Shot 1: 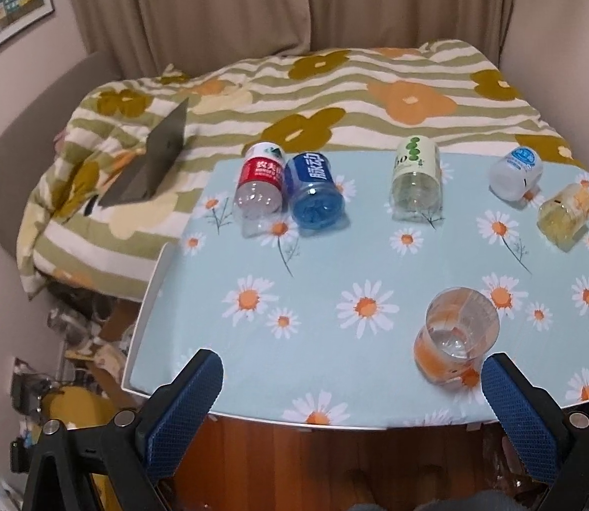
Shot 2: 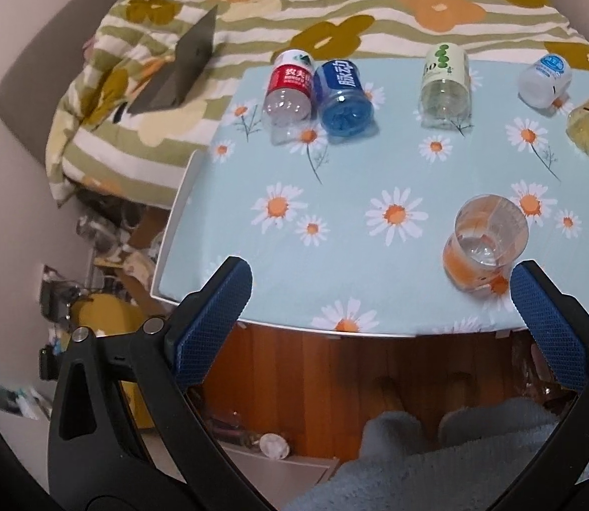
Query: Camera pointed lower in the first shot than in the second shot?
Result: no
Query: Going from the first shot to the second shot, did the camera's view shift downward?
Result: yes
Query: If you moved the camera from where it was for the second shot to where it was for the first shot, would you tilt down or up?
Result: up
